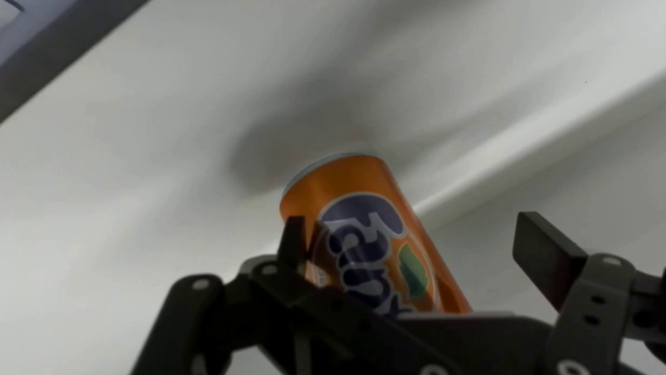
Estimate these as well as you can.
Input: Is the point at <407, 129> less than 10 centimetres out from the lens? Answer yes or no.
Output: no
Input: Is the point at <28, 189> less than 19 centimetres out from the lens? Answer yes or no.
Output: yes
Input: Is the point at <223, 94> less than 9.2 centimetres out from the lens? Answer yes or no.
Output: no
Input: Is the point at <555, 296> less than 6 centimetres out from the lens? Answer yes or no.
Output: no
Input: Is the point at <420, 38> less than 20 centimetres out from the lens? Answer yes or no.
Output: yes
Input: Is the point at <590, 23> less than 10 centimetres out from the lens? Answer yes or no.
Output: no
